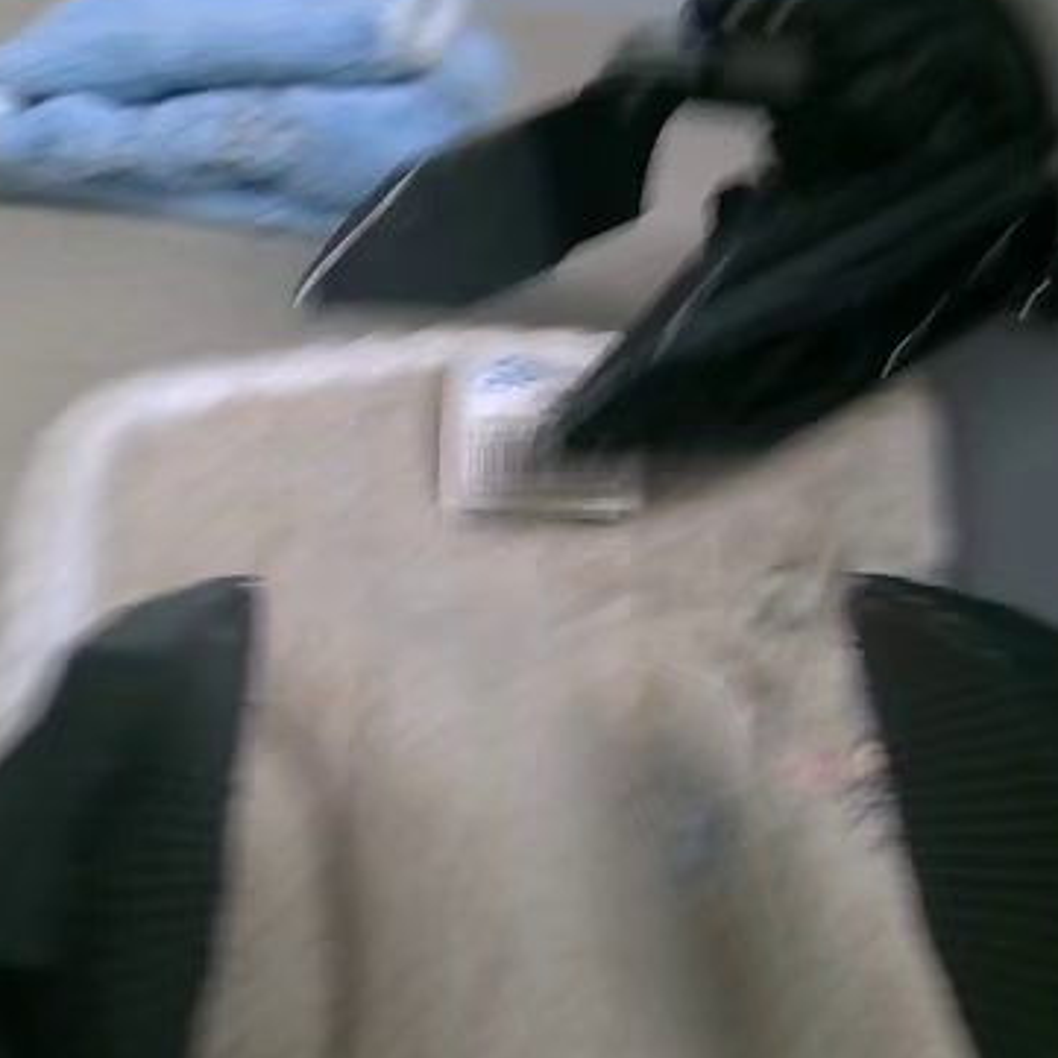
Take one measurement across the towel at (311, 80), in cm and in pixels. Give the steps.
Physical span ~ 15.0 cm
Edge pixels: (5, 43), (497, 103)
Span in the image = sqrt((497 - 5)**2 + (103 - 43)**2) = 496 px
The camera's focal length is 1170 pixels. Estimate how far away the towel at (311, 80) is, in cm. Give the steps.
Depth = focal length * physical span / span in the image = 1170 * 15.0 / 496 = 35.4 cm
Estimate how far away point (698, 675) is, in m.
0.135
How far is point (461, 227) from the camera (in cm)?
20.5
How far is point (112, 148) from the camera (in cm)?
32.8
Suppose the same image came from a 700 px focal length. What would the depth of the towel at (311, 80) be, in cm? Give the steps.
Depth = focal length * physical span / span in the image = 700 * 15.0 / 496 = 21.2 cm
